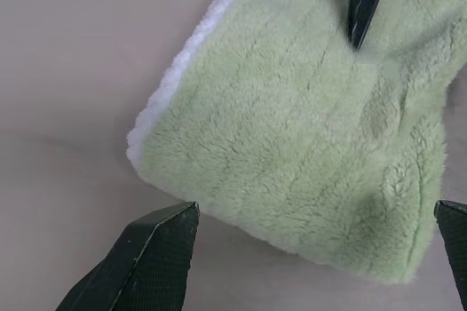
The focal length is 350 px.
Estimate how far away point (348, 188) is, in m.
0.124
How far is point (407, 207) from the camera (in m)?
0.125
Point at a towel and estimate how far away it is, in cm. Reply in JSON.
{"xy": [304, 139], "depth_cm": 12.6}
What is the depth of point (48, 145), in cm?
14.3
